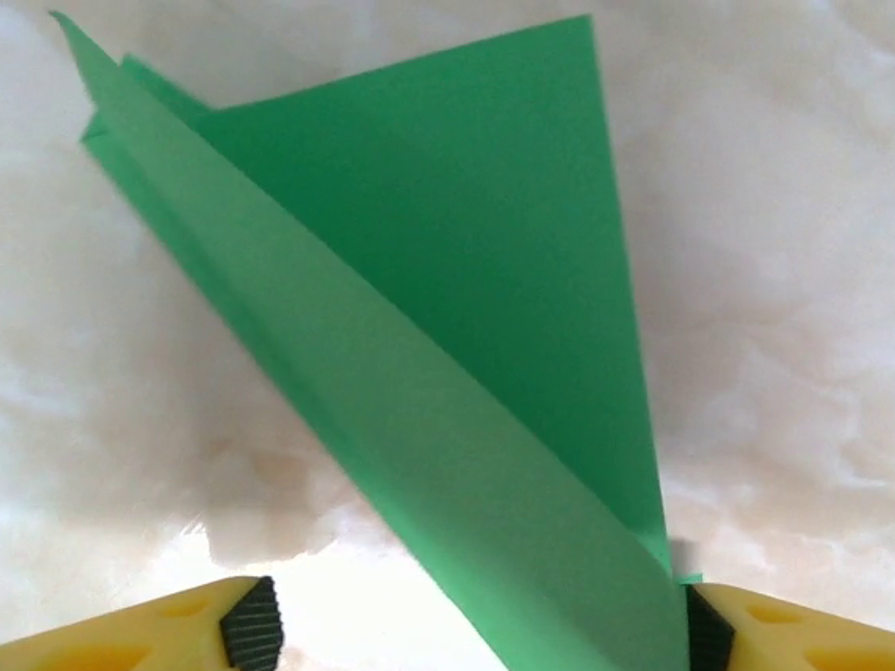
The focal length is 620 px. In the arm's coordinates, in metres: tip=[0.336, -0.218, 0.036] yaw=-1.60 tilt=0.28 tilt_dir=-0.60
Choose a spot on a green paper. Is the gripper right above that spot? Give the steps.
Green paper: at (463, 442)
Going straight down, the gripper lands at: (466, 570)
Offset right in the picture ≈ -0.002 m
Offset up in the picture ≈ 0.024 m
Picture right, in the arm's axes = (cos(yaw), sin(yaw)) = (cos(-1.60), sin(-1.60)) = (-0.029, -1.000)
Picture up, in the arm's axes = (-sin(yaw), cos(yaw)) = (1.000, -0.029)
Move = offset right × picture right + offset up × picture up = -0.002 × (-0.029, -1.000) + 0.024 × (1.000, -0.029) = (0.024, 0.001) m
Goal = tip + move = (0.336, -0.218) + (0.024, 0.001) = (0.360, -0.217) m
Distance to move = √(0.024² + 0.001²) = 0.024 m
Lined up (within 0.02 m)? 0.024 ≥ 0.02, so no
